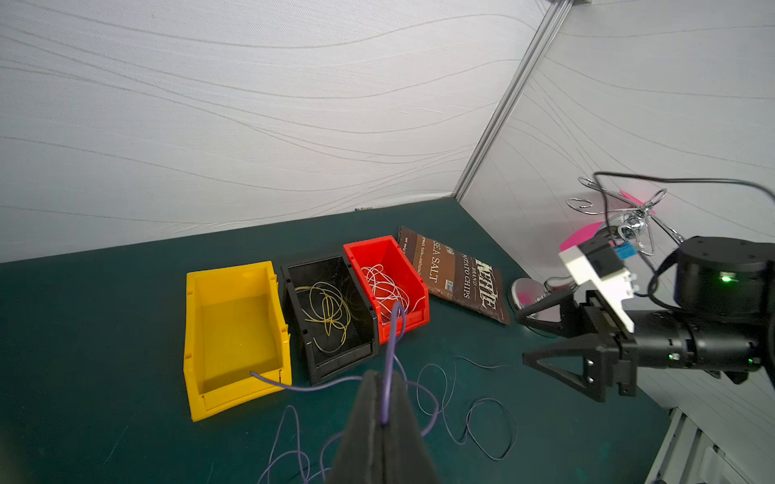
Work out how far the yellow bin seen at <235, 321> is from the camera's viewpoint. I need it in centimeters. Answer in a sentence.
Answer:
The distance between the lens and the yellow bin seen at <235, 321> is 44.8cm.
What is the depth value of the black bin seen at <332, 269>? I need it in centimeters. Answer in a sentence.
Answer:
The camera is separated from the black bin seen at <332, 269> by 52.5cm.
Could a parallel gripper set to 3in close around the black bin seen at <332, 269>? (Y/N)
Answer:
N
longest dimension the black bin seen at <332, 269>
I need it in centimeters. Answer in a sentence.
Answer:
The span of the black bin seen at <332, 269> along its longest direction is 18.1cm.
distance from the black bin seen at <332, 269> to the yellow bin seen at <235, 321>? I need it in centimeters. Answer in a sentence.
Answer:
The black bin seen at <332, 269> and the yellow bin seen at <235, 321> sit about 17.9cm from each other.
